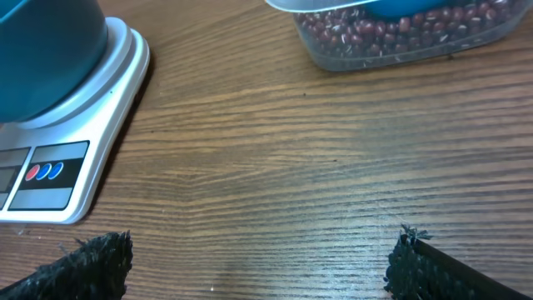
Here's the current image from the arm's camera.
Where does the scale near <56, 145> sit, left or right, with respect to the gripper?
left
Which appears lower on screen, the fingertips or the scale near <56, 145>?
the fingertips
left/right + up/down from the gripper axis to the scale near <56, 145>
left 7.0 inches; down 0.8 inches
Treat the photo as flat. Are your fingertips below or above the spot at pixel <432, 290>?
above
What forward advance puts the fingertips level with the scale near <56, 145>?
around 5.3 inches
